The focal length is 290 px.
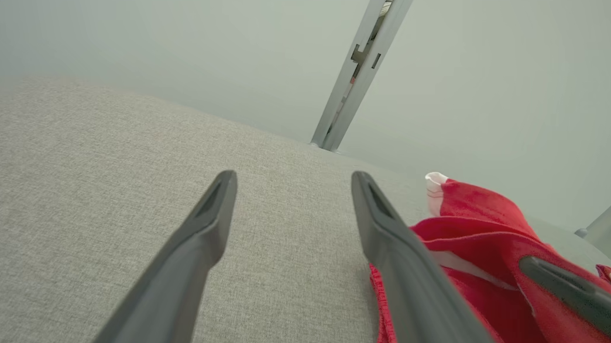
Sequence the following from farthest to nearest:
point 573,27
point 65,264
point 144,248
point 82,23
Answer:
point 573,27
point 82,23
point 144,248
point 65,264

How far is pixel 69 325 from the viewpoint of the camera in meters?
0.15

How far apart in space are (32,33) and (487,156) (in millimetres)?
1170

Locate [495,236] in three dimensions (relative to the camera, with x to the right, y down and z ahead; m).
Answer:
(0.112, 0.038, 0.173)

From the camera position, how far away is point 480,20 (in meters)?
0.63

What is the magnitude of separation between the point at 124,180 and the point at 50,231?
7.1 cm

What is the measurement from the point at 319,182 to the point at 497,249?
20.4cm

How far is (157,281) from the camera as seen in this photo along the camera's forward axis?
62 millimetres

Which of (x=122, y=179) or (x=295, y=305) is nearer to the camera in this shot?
(x=295, y=305)

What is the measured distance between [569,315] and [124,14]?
777mm

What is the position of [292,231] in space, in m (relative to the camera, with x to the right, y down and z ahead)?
(-0.011, 0.056, 0.266)

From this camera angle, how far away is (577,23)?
64.1cm

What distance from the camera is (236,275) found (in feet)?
0.69

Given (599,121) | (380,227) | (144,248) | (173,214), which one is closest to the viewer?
(380,227)

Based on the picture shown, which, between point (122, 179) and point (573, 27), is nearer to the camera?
point (122, 179)

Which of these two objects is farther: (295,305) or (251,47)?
(251,47)

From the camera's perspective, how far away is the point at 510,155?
816mm

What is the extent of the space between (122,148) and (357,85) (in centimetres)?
54.8

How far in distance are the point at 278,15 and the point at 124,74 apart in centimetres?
38.3

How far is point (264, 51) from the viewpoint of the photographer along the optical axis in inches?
24.61

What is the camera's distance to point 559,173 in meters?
0.86

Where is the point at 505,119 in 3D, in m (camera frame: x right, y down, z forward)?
(0.519, -0.136, 0.757)

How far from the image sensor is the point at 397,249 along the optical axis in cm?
7.3
